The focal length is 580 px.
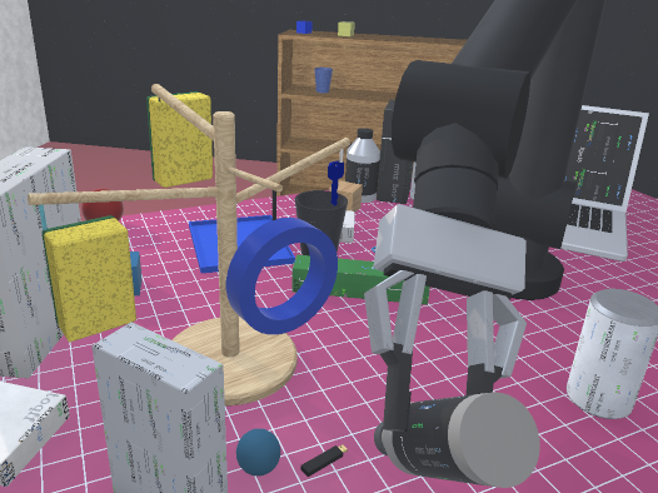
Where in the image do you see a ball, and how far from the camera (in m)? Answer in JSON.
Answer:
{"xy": [258, 452], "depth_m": 0.507}

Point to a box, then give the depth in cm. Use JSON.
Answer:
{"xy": [164, 428], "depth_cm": 41.4}

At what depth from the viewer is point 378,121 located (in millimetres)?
2669

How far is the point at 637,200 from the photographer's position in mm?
1204

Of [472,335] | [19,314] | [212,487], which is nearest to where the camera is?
[212,487]

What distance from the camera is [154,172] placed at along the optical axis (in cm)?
71.2

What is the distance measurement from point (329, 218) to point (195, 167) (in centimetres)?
22.7

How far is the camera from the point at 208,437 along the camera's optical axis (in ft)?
1.388

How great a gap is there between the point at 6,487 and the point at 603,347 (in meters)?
0.565

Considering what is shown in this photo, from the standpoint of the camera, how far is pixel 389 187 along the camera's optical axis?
1120 mm

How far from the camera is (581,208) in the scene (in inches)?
43.97

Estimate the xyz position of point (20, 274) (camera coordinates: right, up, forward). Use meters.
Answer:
(-0.317, -0.029, 0.592)

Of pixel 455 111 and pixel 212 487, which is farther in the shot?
pixel 455 111

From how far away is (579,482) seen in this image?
1.780 ft

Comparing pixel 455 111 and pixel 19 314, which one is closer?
pixel 455 111

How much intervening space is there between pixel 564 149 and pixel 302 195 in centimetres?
38.0

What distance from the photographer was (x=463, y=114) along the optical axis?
493 mm

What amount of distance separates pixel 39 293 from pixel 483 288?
1.539 feet

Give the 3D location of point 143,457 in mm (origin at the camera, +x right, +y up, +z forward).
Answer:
(-141, -160, 445)
